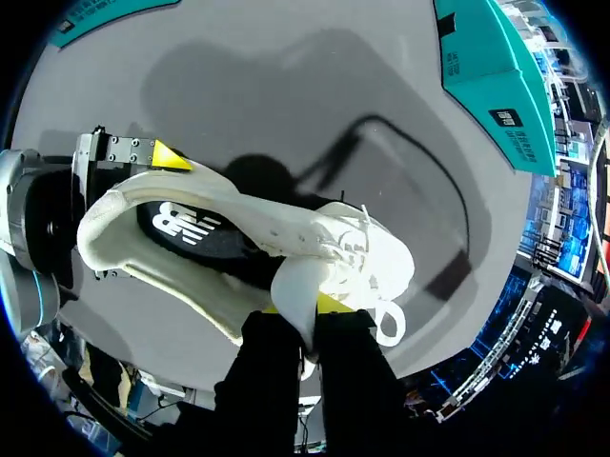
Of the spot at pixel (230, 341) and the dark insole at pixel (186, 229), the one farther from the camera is the spot at pixel (230, 341).
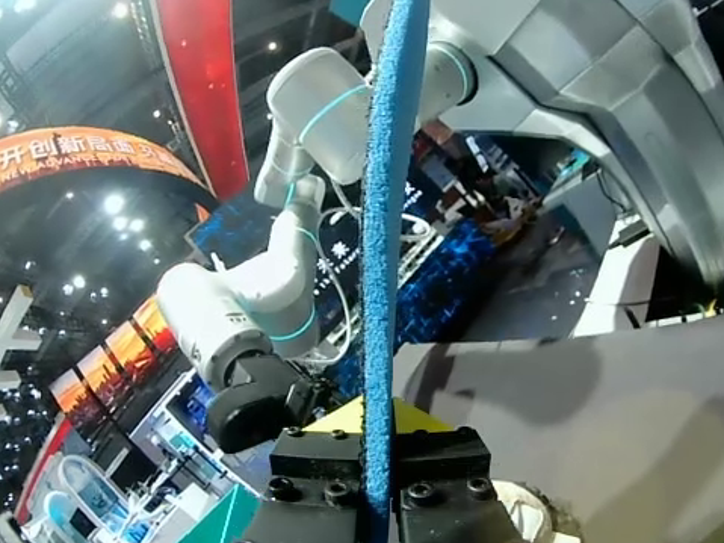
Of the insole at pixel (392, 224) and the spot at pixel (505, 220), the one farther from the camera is the spot at pixel (505, 220).
